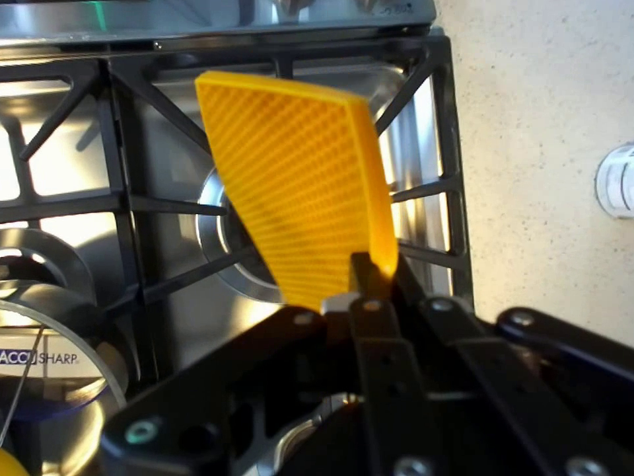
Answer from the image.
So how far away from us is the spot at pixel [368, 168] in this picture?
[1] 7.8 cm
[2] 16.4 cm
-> [2] 16.4 cm
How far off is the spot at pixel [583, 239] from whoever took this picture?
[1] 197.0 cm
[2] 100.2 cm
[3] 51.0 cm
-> [3] 51.0 cm
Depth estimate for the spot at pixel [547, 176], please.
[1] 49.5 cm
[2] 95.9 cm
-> [1] 49.5 cm
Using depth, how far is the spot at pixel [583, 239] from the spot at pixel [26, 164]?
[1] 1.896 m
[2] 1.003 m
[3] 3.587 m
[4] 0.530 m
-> [4] 0.530 m
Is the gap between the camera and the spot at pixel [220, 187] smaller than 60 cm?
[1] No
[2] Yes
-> [2] Yes
